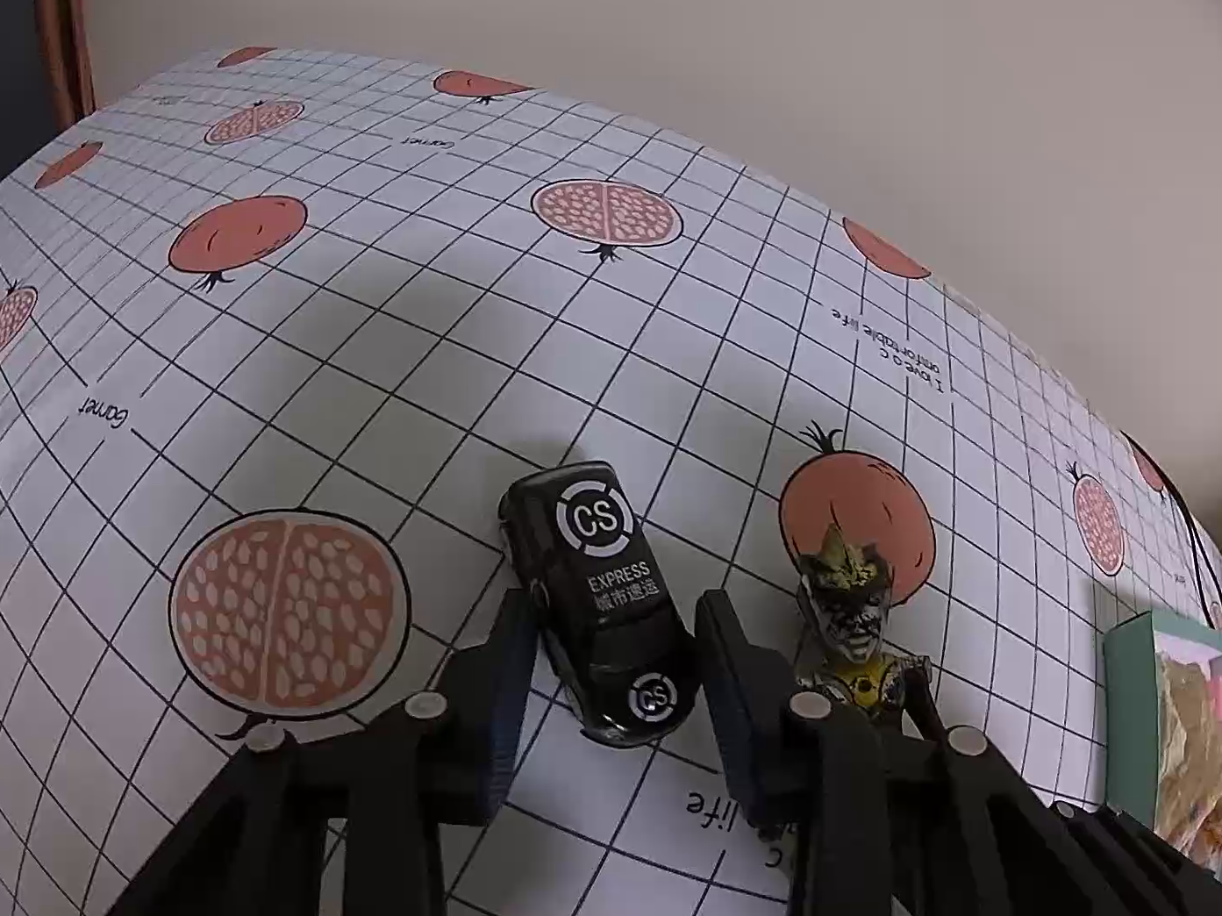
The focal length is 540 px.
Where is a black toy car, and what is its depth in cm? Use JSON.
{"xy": [620, 647], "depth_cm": 11.4}
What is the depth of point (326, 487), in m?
0.141
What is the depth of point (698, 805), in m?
0.119
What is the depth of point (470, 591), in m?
0.136
